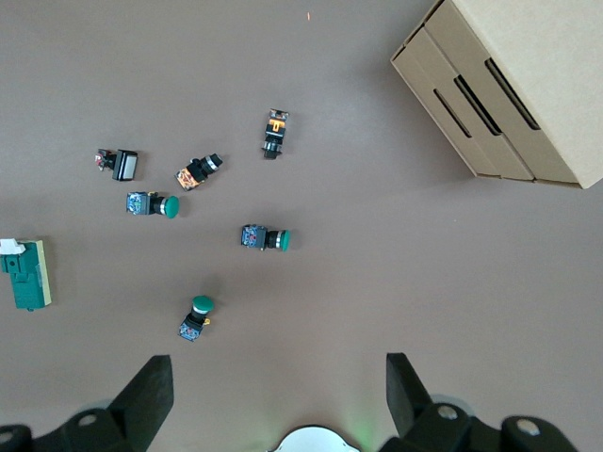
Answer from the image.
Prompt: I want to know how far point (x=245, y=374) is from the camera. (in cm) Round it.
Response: 70 cm.

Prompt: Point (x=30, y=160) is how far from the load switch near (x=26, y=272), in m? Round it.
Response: 0.19 m.

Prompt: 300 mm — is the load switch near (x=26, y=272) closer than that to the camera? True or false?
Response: False.

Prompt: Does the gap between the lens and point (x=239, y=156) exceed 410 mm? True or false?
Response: True.

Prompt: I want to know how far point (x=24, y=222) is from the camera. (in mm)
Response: 645 mm.

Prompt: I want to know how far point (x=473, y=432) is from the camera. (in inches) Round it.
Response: 4 in.

